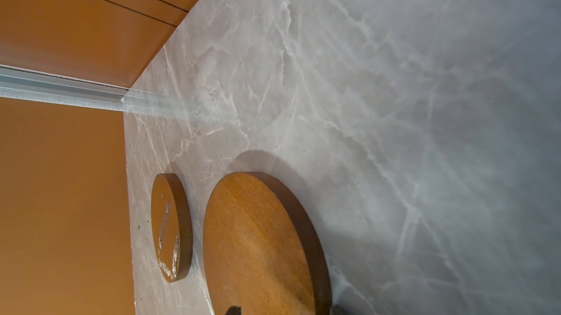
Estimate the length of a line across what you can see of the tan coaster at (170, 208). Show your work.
True size ≈ 9.9 cm
Edge pixels: (166, 174), (176, 279)
Size in the image = √((176 - 166)² + (279 - 174)²) = 105 px
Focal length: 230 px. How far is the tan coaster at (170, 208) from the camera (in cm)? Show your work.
Depth = focal length · true size / size in the image = 230 · 9.9 / 105 = 21.7 cm
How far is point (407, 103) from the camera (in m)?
0.07
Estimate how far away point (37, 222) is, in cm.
44.3
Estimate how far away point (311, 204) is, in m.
0.10
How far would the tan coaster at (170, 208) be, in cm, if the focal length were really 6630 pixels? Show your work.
Depth = focal length · true size / size in the image = 6630 · 9.9 / 105 = 625.1 cm
